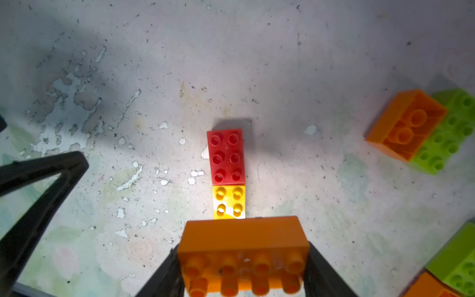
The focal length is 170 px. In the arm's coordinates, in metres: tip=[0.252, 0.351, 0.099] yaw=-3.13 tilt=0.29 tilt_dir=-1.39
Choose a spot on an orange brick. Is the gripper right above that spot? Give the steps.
Orange brick: pixel (244, 254)
Going straight down, the gripper lands at: (240, 248)
Offset right in the image: about 0.002 m
Offset up in the image: about 0.009 m (as if seen from straight overhead; perspective puts the point's pixel below the landing spot)
Image right, in the arm's axes = (cos(yaw), sin(yaw)) = (cos(-3.13), sin(-3.13)) = (-1.000, -0.012)
Image up, in the arm's axes = (-sin(yaw), cos(yaw)) = (0.012, -1.000)
Move = offset right * image right + offset up * image up = 0.002 * (-1.000, -0.012) + 0.009 * (0.012, -1.000) = (-0.002, -0.009) m
Goal = tip + move = (0.252, 0.351) + (-0.002, -0.009) = (0.250, 0.342) m
Distance to move = sqrt((-0.002)^2 + (-0.009)^2) = 0.009 m
Lined up (within 0.02 m)? 0.009 < 0.02, so yes
